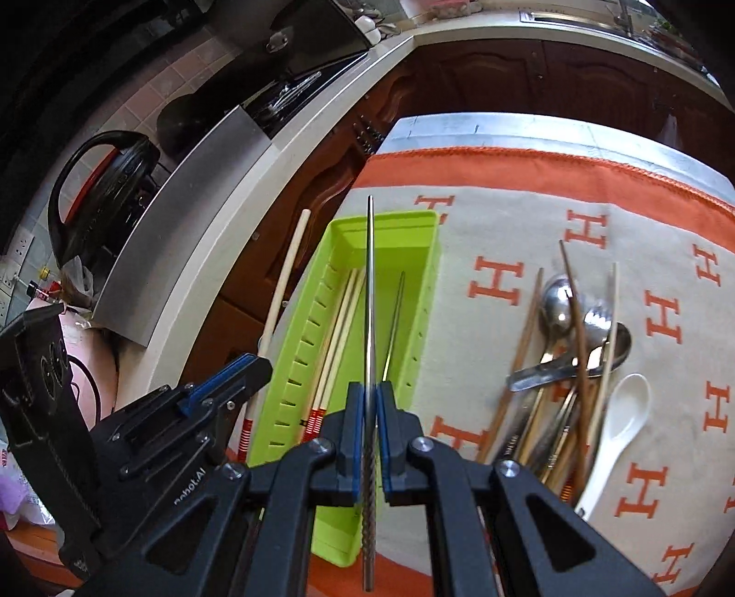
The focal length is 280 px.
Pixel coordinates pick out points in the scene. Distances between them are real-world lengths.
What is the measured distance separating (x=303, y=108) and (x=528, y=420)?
0.554 metres

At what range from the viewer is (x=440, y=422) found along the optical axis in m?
0.201

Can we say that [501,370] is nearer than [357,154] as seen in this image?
Yes

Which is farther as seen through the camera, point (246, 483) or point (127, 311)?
point (127, 311)

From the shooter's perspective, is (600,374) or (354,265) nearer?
(600,374)

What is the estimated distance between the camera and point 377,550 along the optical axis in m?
0.171

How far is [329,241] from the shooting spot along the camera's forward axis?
0.280m

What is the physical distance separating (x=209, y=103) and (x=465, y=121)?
0.511 metres

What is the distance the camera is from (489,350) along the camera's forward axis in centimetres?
20.8

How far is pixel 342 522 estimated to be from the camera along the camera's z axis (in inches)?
7.55

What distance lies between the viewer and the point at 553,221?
22.3 centimetres

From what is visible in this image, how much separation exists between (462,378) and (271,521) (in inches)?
7.37

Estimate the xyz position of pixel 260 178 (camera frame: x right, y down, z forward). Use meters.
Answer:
(-0.137, -0.174, 0.307)

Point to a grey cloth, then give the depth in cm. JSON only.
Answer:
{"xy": [482, 229], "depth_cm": 25.4}

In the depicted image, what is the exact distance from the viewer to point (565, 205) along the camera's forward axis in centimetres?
22.2

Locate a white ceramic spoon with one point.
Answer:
[620, 422]

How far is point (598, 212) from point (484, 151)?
6.48 inches

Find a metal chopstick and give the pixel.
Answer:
(370, 284)

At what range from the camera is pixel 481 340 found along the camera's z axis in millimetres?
214

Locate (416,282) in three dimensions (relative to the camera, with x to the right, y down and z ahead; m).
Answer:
(0.045, -0.032, 0.259)
